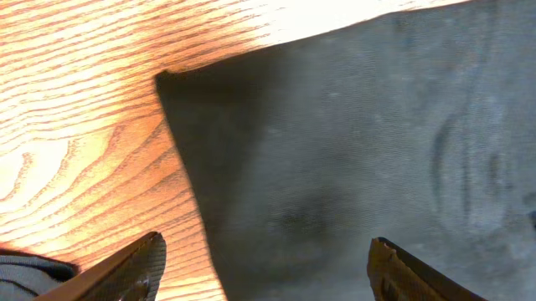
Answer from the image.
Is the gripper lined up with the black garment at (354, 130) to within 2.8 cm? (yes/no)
no
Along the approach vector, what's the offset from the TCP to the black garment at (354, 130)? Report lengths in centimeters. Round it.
about 8 cm
